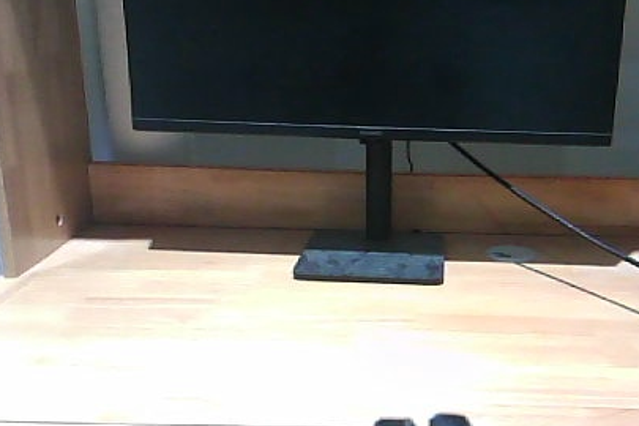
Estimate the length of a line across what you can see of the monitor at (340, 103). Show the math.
Physical span ≈ 52.7 cm
Endpoints: (131, 103), (616, 103)
Span in pixels = 616 - 131 = 485 px
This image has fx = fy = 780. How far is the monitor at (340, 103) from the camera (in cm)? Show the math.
Depth = focal length * physical span / span in pixels = 780 * 52.7 / 485 = 84.8 cm
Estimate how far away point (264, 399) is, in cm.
61.2
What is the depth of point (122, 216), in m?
1.03
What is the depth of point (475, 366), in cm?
68.6
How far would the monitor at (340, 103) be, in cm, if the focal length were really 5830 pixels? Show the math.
Depth = focal length * physical span / span in pixels = 5830 * 52.7 / 485 = 633.5 cm
